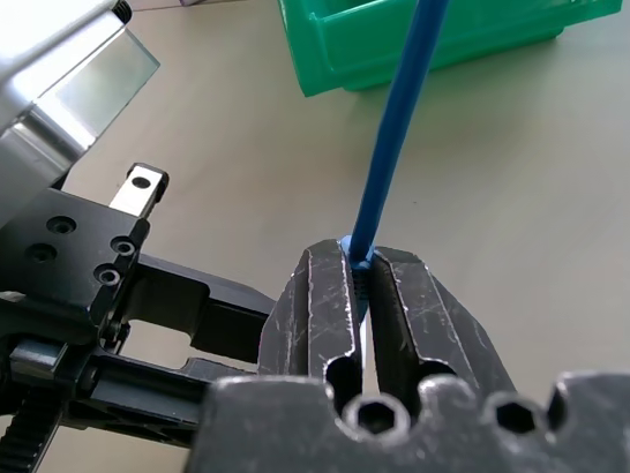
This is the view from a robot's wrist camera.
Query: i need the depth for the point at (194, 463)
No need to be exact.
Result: ~4 centimetres
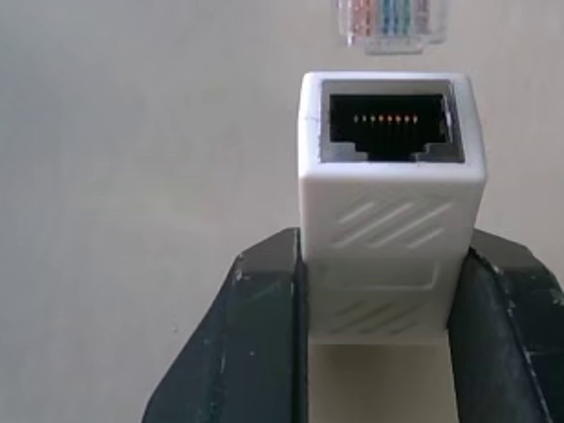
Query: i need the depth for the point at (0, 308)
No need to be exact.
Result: ~11 centimetres
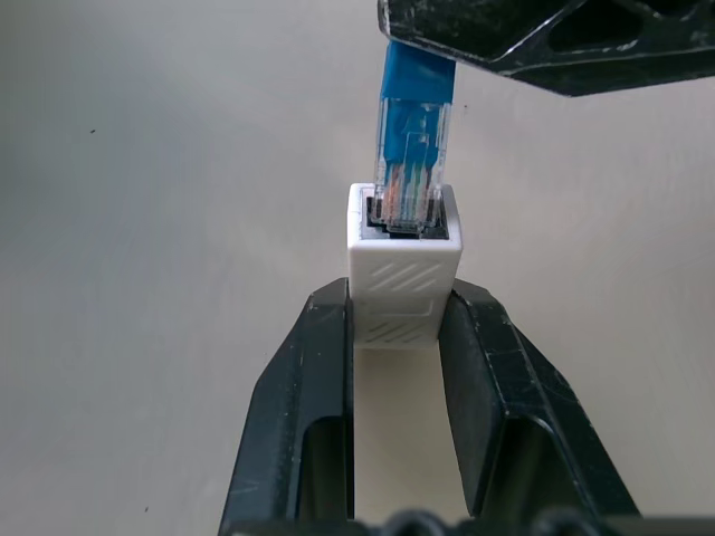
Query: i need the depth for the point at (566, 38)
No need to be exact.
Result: ~6 centimetres
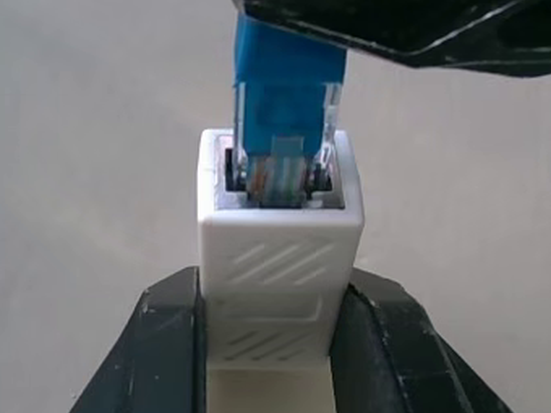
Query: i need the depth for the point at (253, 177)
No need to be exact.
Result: ~8 centimetres
